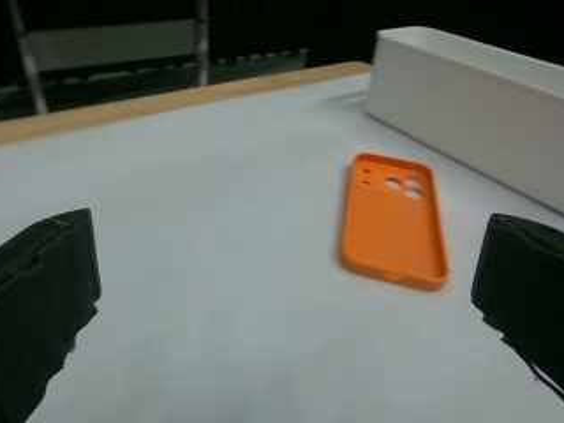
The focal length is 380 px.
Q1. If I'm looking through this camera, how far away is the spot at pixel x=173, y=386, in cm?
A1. 19.1 centimeters.

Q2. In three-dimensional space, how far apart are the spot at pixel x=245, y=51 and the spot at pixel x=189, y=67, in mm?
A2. 453 millimeters.

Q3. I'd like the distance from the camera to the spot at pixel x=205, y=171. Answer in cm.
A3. 34.7 centimeters.

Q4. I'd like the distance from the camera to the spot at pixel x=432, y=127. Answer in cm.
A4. 42.7 centimeters.

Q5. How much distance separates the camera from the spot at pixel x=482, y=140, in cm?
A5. 39.1 centimeters.

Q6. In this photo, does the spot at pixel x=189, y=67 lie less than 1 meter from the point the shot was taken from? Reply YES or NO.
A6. NO.

